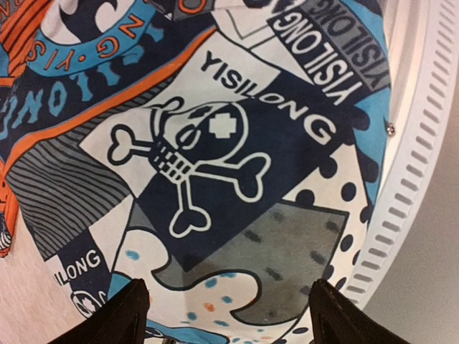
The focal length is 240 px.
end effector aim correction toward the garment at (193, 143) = 0.7 inches left / 1.9 inches up.
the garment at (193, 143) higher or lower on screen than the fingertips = Higher.
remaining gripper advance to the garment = 2.1 inches.
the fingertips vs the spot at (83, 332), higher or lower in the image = Higher.
